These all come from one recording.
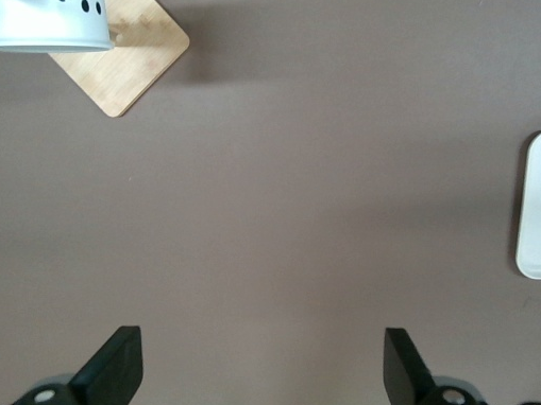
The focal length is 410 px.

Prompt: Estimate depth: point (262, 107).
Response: 23 in

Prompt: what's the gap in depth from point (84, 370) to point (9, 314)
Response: 22 in

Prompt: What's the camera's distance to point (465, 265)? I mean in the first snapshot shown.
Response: 24 in

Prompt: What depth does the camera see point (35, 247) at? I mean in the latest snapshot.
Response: 26 in

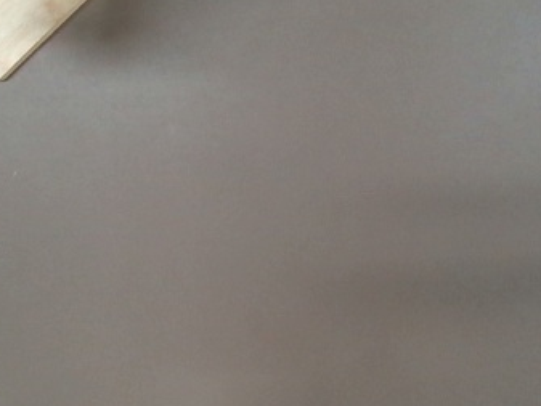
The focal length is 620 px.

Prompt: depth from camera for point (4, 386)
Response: 26 in

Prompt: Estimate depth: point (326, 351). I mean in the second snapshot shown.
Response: 25 in

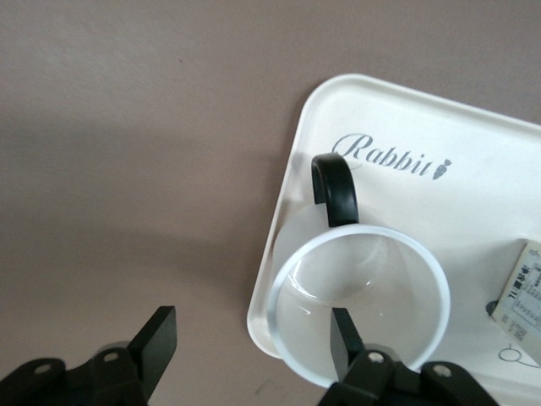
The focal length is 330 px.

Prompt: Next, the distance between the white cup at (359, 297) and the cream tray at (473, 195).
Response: 5 in

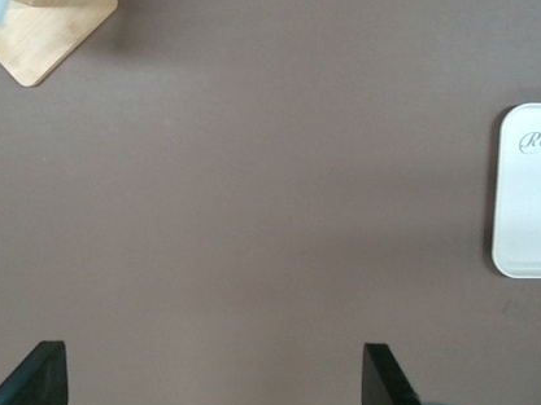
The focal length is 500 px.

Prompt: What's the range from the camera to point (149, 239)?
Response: 25 in

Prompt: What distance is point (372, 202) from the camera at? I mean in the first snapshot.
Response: 24 in

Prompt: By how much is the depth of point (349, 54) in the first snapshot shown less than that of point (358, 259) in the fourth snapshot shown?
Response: 4 in

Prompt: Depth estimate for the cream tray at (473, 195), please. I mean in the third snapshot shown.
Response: 10 in

